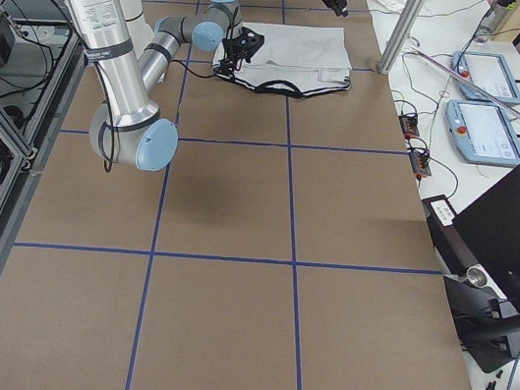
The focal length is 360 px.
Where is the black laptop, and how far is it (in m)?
(499, 228), 0.867 m
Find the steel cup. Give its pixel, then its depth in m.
(477, 275), 1.055 m
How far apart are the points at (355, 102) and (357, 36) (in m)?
0.398
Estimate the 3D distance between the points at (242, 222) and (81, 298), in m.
0.480
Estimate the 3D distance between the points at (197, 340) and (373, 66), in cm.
118.6
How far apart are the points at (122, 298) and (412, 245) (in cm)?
81.8
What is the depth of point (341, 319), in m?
0.925
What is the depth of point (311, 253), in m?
1.023
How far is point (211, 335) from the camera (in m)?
0.900
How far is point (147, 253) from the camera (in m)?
1.021
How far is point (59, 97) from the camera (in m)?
2.498
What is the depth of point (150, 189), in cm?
114.0
